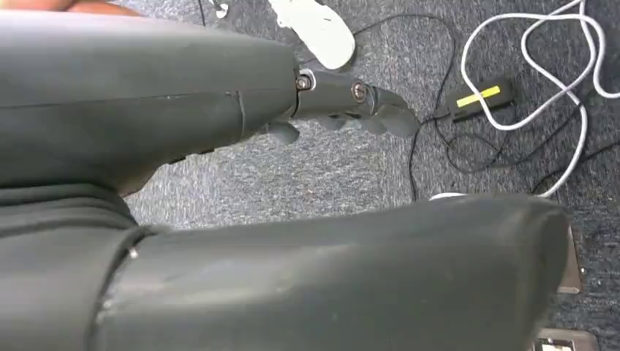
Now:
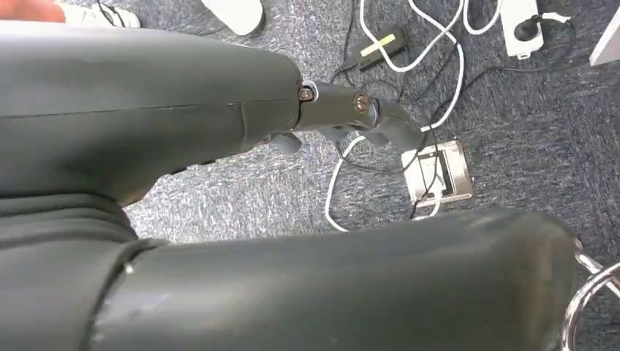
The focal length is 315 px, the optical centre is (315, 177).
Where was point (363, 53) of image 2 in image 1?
[459, 103]
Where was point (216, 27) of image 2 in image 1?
[305, 58]
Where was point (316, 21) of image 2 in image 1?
[410, 63]
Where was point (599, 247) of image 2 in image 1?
out of view
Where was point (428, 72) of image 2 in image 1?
[537, 134]
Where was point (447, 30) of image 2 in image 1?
[569, 89]
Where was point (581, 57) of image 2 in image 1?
out of view
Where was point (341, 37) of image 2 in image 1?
[436, 83]
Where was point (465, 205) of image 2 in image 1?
[568, 301]
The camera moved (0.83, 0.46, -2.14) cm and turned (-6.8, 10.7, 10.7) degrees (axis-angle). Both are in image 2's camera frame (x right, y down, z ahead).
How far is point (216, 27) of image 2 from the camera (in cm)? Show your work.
Same point in image 1: (305, 58)
Lens distortion: small
Corrected for the turn = (305, 58) rotated by (6.8, -10.7, -10.7) degrees = (215, 19)
Parallax in y = 19 - 27 = -8 px, too small to triangulate
Depth ~ 28.5 cm
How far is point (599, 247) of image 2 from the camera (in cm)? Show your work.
Same point in image 1: out of view, so can't triangulate
Depth ~ 21.5 cm
